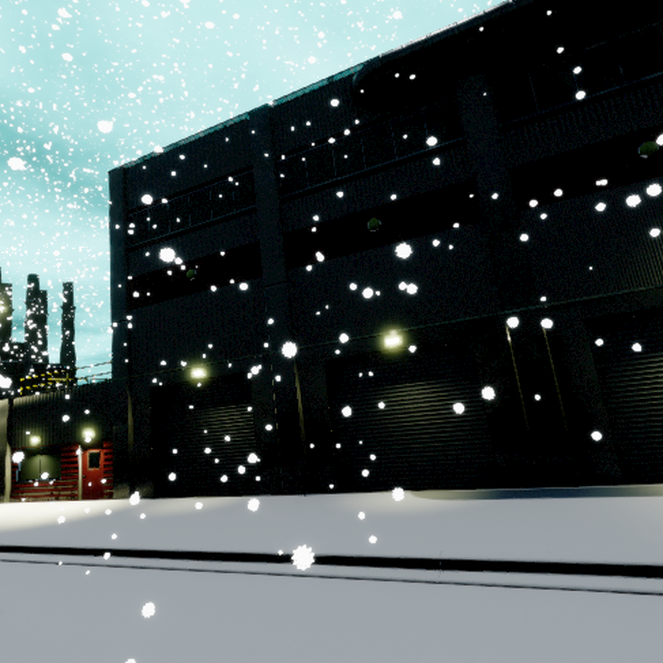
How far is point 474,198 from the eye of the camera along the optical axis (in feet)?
45.5

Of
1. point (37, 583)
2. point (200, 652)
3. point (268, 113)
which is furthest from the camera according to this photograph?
point (268, 113)

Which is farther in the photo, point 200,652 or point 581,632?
point 200,652

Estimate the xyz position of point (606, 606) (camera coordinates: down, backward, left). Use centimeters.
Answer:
(381, -647, -382)

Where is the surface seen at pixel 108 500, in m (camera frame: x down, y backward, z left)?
(6.93, -18.18, 9.30)

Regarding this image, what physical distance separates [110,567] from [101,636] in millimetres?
3770

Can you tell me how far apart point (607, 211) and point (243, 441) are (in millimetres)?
14137

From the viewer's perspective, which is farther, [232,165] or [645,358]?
[232,165]

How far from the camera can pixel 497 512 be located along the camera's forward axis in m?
10.5

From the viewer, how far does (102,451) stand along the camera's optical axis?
19022 millimetres

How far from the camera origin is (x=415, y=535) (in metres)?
9.50

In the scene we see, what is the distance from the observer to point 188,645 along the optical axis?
21.5 feet

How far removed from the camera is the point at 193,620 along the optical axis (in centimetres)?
736

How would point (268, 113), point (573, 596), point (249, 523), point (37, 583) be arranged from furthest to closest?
1. point (268, 113)
2. point (249, 523)
3. point (37, 583)
4. point (573, 596)

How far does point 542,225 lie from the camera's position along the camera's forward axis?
13.1m

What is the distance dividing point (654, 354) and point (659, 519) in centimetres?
494

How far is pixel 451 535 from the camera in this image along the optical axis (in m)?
9.26

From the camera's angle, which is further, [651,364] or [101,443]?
[101,443]

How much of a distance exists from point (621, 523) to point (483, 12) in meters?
14.1

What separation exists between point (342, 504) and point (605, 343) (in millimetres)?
8712

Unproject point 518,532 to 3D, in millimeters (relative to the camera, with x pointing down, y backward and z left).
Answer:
(3935, -8985, -3649)

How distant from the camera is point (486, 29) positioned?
42.6 feet

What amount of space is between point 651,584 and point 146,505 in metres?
15.0
